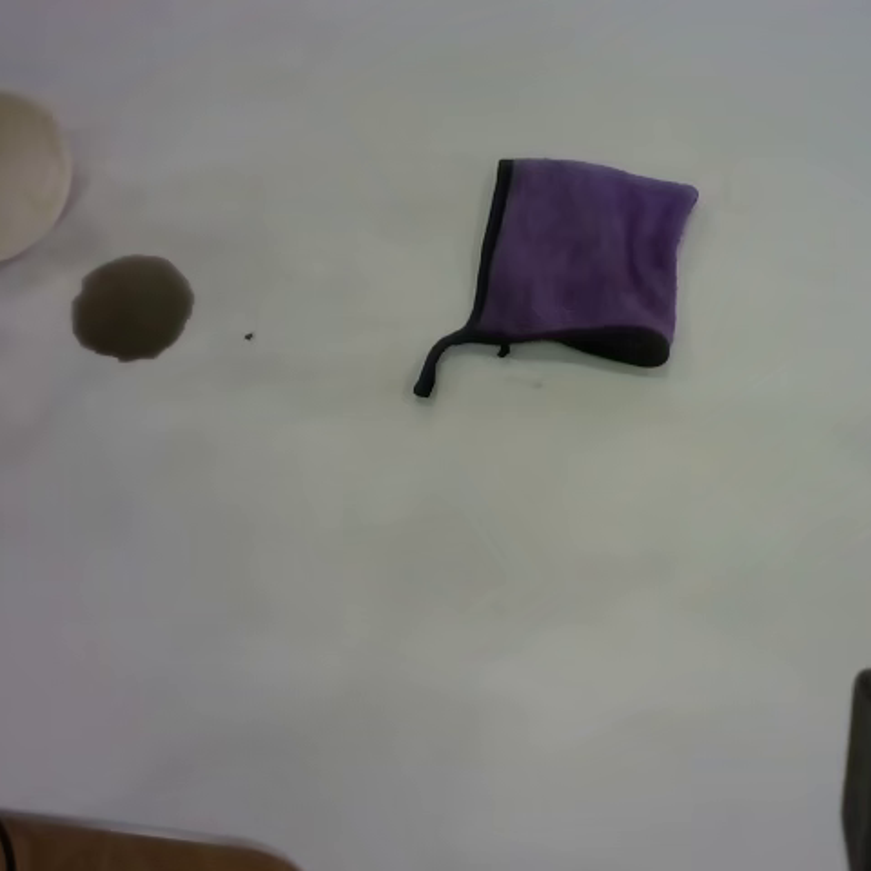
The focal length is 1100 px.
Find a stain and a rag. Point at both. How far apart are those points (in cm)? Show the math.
Stain: at (131, 305), depth ≈ 57.3 cm
Rag: at (583, 264), depth ≈ 57.8 cm
Difference in the image plane ≈ 23.4 cm
Depth difference = 57.8 - 57.3 = 0.5 cm
Straight-line distance = √(difference in the image plane² + depth difference²) = √(23.4² + 0.5²) = 23.4 cm
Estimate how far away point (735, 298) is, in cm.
58.5
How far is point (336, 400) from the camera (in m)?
0.549
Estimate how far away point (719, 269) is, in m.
0.594
